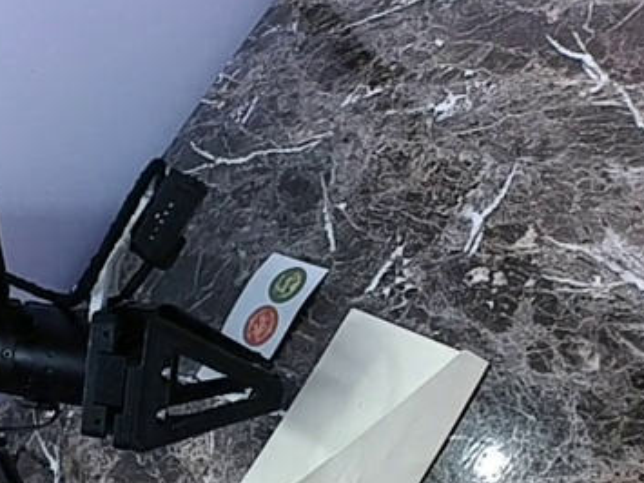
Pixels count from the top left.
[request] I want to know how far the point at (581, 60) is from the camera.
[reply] 40.0 cm
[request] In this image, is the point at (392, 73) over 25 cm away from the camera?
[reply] yes
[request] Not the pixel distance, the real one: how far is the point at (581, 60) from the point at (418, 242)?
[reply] 17.5 cm
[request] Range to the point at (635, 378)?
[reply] 26.5 cm
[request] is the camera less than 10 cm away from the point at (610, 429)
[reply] no
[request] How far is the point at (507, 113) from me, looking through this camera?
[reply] 41.6 cm
